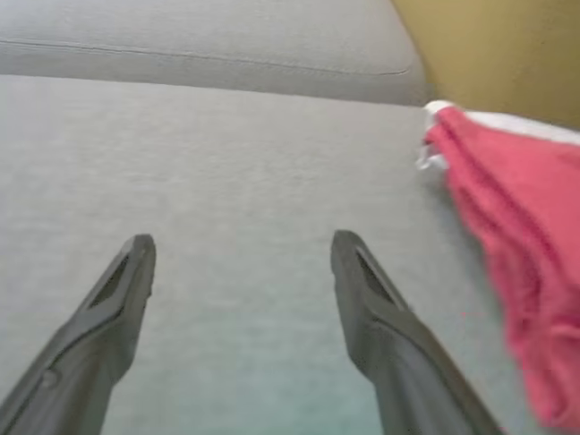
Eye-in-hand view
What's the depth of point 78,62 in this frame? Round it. The camera is 43 centimeters from point 78,62.
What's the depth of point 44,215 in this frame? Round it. The camera is 18 centimeters from point 44,215.
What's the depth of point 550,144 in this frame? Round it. The camera is 23 centimeters from point 550,144.
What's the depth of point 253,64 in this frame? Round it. The camera is 45 centimeters from point 253,64.
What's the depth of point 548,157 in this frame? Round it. The camera is 21 centimeters from point 548,157.
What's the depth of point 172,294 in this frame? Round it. The camera is 16 centimeters from point 172,294.
